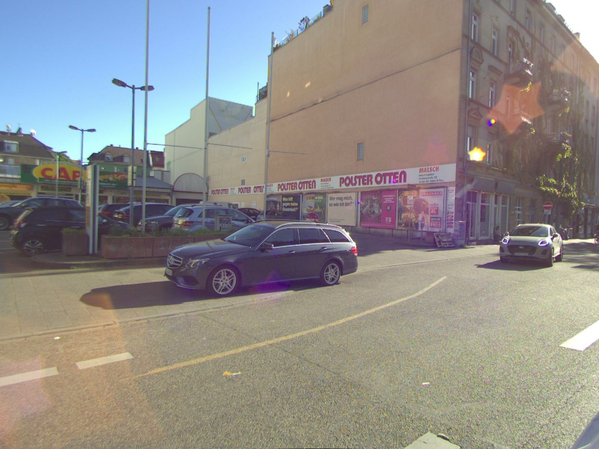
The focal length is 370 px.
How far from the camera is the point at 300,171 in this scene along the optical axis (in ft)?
116

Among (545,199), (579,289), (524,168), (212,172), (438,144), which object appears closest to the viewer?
(579,289)

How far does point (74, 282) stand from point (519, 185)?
91.0 feet

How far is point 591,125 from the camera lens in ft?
121

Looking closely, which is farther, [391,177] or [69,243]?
[391,177]

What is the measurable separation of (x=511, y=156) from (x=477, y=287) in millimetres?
20809

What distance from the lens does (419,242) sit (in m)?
19.5

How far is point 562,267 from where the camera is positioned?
12278 millimetres

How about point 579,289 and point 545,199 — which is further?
point 545,199

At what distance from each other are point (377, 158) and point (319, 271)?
1896cm

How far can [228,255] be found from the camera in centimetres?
760

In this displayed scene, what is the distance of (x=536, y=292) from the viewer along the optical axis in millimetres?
7889

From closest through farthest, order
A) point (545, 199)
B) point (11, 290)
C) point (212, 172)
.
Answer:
point (11, 290) → point (545, 199) → point (212, 172)

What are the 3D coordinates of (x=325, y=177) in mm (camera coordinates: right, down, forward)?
(2294, -3886, 31621)

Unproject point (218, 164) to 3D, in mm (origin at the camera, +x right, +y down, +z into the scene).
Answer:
(-11871, -8475, 55132)

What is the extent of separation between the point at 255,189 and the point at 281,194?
24.3ft

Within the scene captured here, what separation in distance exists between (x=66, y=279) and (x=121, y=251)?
2.30 meters

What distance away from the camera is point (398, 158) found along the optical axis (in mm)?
24607

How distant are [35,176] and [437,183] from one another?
44.3m

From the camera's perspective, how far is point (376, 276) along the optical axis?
10369 millimetres

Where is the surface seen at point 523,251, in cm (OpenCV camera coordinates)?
(833, 96, 1338)

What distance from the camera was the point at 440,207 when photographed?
21646 mm

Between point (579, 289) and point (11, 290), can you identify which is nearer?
point (11, 290)
